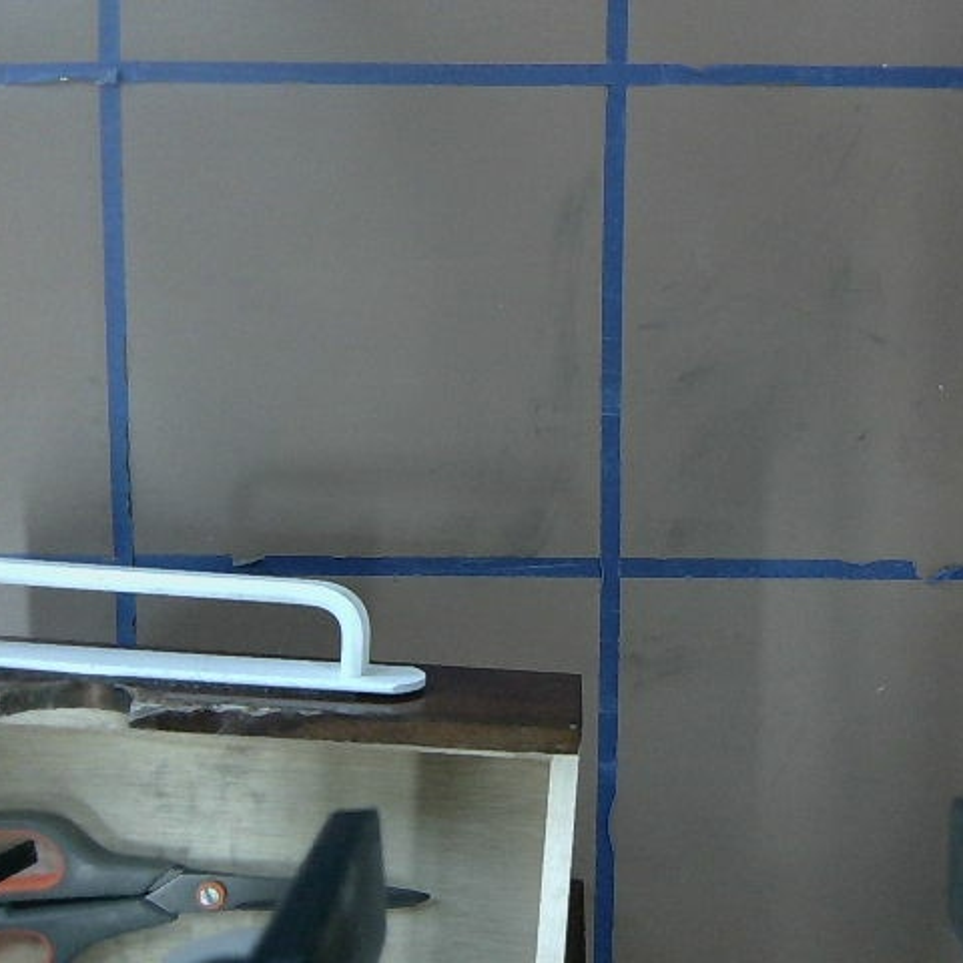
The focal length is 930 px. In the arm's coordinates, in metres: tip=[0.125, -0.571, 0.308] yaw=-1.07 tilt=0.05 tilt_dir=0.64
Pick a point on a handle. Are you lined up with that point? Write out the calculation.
Handle: at (289, 673)
Spot straight below the gripper: (620, 571)
Gap right in the image ~ -0.113 m
Gap up in the image ~ -0.009 m
Image right, in the arm's axes = (cos(yaw), sin(yaw)) = (cos(-1.07), sin(-1.07)) = (0.480, -0.877)
Image up, in the arm's axes = (-sin(yaw), cos(yaw)) = (0.877, 0.480)
Move = gap right * image right + gap up * image up = -0.113 * (0.480, -0.877) + (-0.009) * (0.877, 0.480) = (-0.062, 0.095) m
Goal = tip + move = (0.125, -0.571) + (-0.062, 0.095) = (0.063, -0.476) m
Distance to move = sqrt((-0.062)**2 + 0.095**2) = 0.113 m
Lined up (within 0.02 m)? 0.113 >= 0.02, so no
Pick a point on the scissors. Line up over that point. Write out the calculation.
Scissors: at (85, 893)
Spot straight below the gripper: (620, 571)
Gap right in the image ~ -0.205 m
Gap up in the image ~ -0.099 m
Image right, in the arm's axes = (cos(yaw), sin(yaw)) = (cos(-1.07), sin(-1.07)) = (0.480, -0.877)
Image up, in the arm's axes = (-sin(yaw), cos(yaw)) = (0.877, 0.480)
Move = gap right * image right + gap up * image up = -0.205 * (0.480, -0.877) + (-0.099) * (0.877, 0.480) = (-0.185, 0.132) m
Goal = tip + move = (0.125, -0.571) + (-0.185, 0.132) = (-0.060, -0.439) m
Distance to move = sqrt((-0.185)**2 + 0.132**2) = 0.227 m
Lined up to begin with (within 0.02 m)? 0.227 >= 0.02, so no
